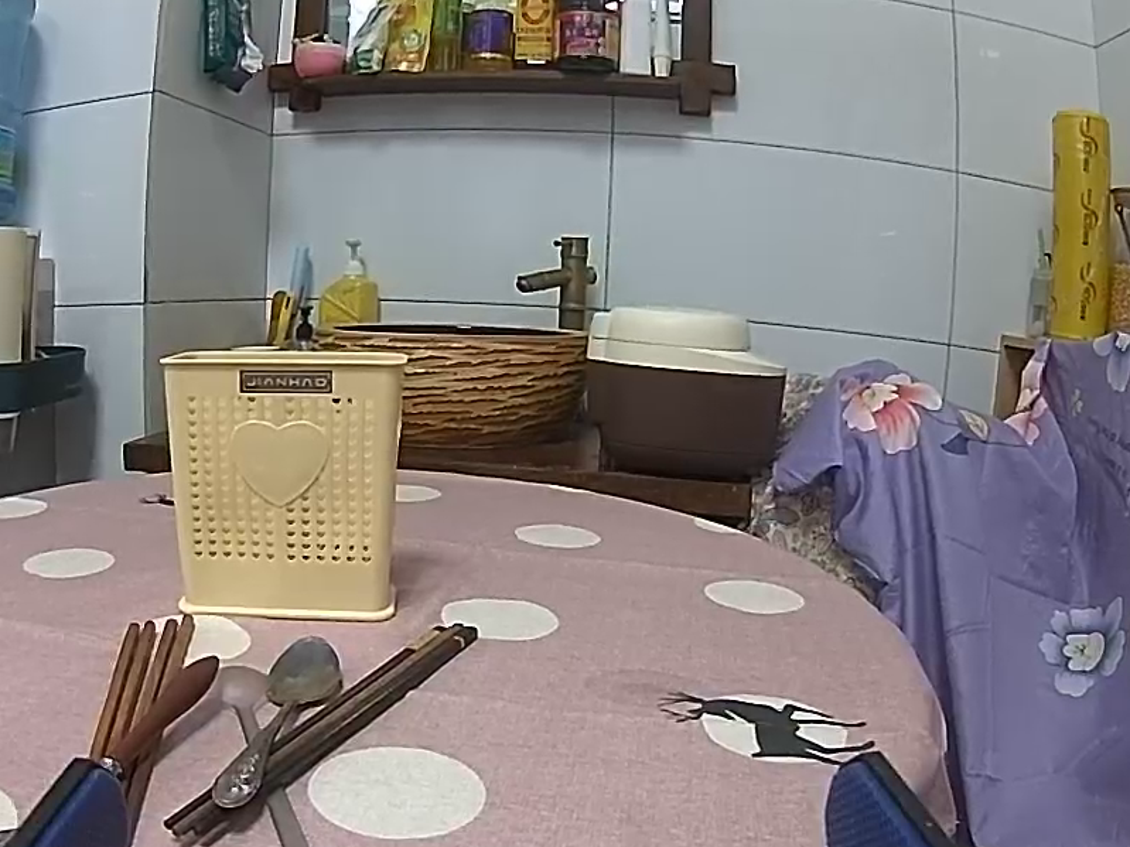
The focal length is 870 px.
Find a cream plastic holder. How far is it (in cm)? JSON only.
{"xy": [286, 440], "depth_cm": 49.0}
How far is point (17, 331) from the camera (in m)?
0.940
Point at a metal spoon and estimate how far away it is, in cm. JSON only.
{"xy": [301, 676], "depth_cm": 41.1}
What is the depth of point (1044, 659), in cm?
84.7
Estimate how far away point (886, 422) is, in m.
0.905
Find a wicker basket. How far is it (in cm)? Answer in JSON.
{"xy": [482, 389], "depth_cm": 104.4}
